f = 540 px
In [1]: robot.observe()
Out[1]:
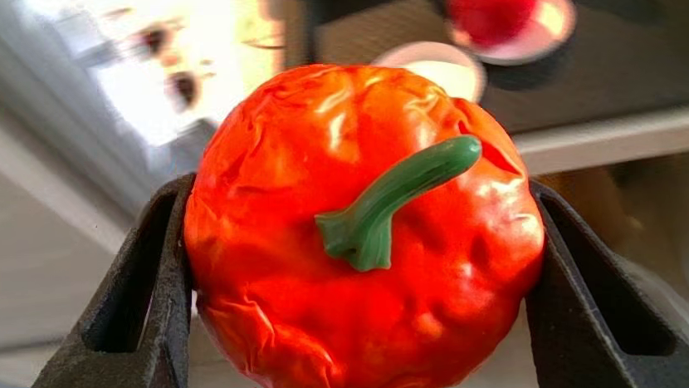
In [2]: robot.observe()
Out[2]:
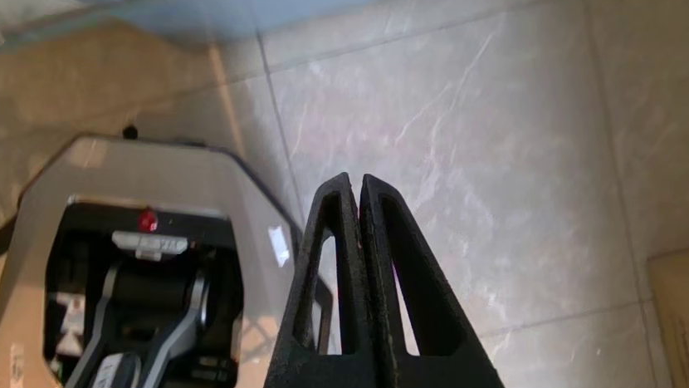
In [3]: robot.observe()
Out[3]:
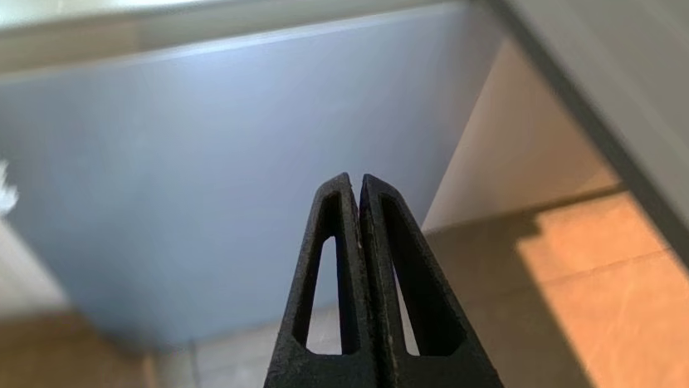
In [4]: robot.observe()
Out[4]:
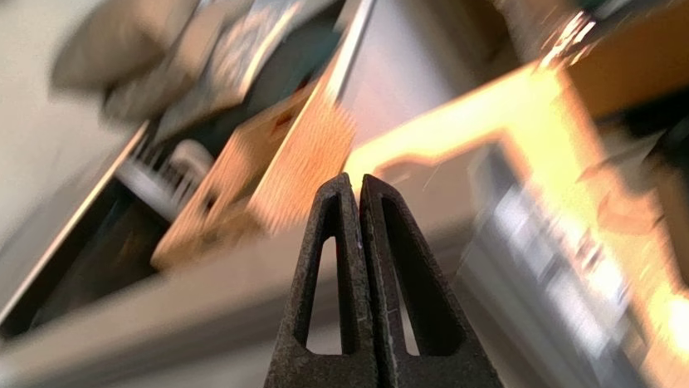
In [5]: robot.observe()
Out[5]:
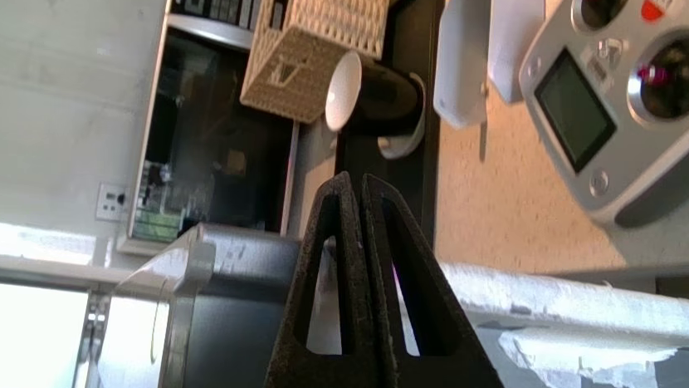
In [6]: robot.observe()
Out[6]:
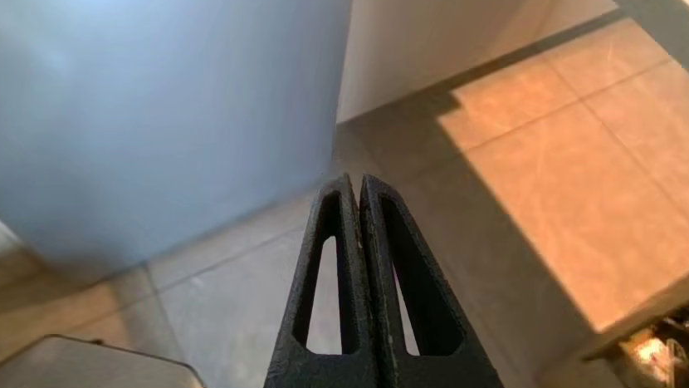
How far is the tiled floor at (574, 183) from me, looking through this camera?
52.2 in
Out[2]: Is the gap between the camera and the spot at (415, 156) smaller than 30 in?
no
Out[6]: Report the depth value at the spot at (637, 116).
56.3 in
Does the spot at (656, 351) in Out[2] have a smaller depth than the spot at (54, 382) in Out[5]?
no
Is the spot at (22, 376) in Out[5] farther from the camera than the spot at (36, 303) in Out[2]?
no
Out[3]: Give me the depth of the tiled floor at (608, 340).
47.3 in
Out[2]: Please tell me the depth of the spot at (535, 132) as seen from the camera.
40.5 in
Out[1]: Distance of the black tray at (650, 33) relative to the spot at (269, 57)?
15.3 in
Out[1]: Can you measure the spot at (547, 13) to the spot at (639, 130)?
5.1 in
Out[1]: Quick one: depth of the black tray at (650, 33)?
19.9 in
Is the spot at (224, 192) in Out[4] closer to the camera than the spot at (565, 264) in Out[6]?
yes
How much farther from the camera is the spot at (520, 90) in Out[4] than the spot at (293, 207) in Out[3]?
5.7 in
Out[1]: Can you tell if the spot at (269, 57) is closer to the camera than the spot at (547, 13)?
no
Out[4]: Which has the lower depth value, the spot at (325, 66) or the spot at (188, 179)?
the spot at (188, 179)
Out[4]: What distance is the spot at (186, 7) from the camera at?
54.4 in
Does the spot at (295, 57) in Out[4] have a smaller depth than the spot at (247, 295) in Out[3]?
no
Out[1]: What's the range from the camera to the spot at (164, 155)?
13.6 in
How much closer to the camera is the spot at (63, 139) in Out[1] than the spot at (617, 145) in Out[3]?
6.2 in
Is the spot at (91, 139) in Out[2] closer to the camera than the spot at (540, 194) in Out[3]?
yes
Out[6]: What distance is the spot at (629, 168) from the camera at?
53.3 in
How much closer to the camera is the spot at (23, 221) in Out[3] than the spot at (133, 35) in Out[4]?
27.9 in
